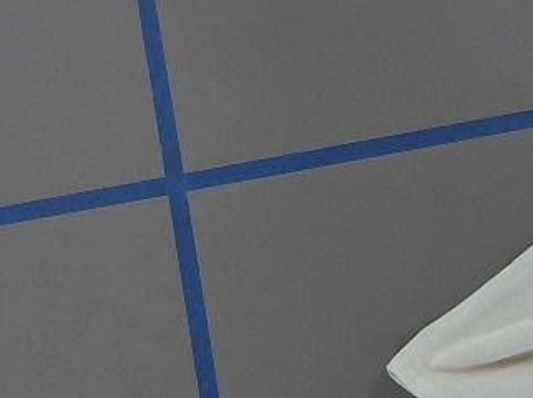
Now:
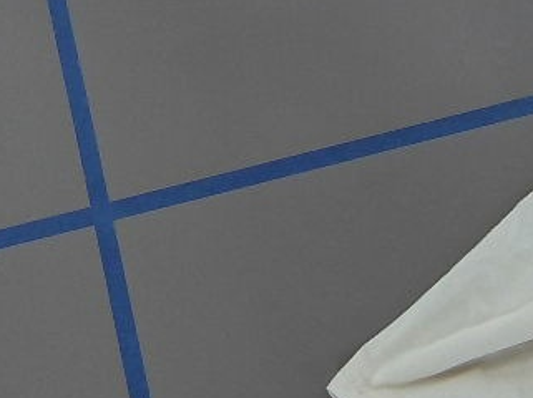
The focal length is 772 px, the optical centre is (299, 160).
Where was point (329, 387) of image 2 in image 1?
[388, 366]
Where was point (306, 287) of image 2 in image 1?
[370, 269]
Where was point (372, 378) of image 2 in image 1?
[431, 361]
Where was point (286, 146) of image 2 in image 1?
[358, 131]
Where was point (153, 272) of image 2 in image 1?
[222, 244]
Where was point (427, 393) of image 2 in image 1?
[484, 380]
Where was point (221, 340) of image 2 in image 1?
[285, 314]
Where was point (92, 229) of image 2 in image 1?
[166, 198]
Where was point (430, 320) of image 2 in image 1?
[490, 309]
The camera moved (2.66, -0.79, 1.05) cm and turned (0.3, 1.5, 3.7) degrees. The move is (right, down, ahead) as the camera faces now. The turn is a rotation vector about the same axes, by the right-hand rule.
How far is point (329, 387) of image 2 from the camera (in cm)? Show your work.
Match in image 1: (388, 366)
Lens distortion: small
With the camera's turn undone = (388, 366) rotated by (-0.3, -1.5, -3.7) degrees = (381, 364)
Parallax in x = 381 − 329 = 52 px
Pixels from centre = 381 − 299 = 82 px
Depth = (focal length × move right − pixels from centre × move ahead) / parallax = (772 × 2.66 − 82 × 1.05) / 52 = (2053.52 − 86.1) / 52 = 1967.42 / 52 = 37.8 cm
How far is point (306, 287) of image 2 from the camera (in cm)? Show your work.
Match in image 1: (370, 269)
Lens distortion: small
With the camera's turn undone = (370, 269) rotated by (-0.3, -1.5, -3.7) degrees = (357, 269)
Parallax in x = 357 − 306 = 51 px
Pixels from centre = 357 − 299 = 58 px
Depth = (focal length × move right − pixels from centre × move ahead) / parallax = (772 × 2.66 − 58 × 1.05) / 51 = (2053.52 − 60.9) / 51 = 1992.62 / 51 = 39.1 cm
